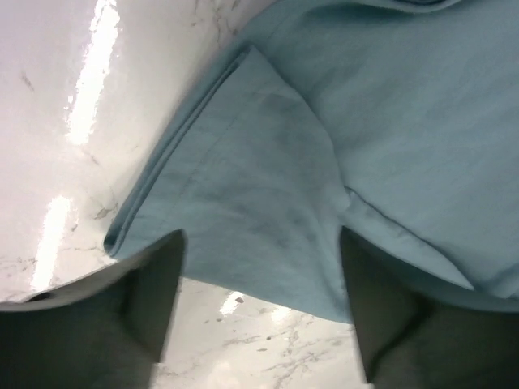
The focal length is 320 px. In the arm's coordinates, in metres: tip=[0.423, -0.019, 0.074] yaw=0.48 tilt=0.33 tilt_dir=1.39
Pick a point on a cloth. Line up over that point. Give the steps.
Cloth: at (362, 115)
Spot straight below the gripper: (241, 170)
Offset right in the image ≈ 0.074 m
Offset up in the image ≈ 0.030 m
Image right, in the arm's axes = (cos(yaw), sin(yaw)) = (cos(0.48), sin(0.48)) = (0.887, 0.462)
Image up, in the arm's axes = (-sin(yaw), cos(yaw)) = (-0.462, 0.887)
Move = offset right * image right + offset up * image up = 0.074 * (0.887, 0.462) + 0.030 * (-0.462, 0.887) = (0.052, 0.061) m
New position = tip + move = (0.423, -0.019) + (0.052, 0.061) = (0.475, 0.042) m
Length of the move = sqrt(0.052^2 + 0.061^2) = 0.080 m
Lined up to begin with (within 0.02 m)? 0.080 >= 0.02, so no
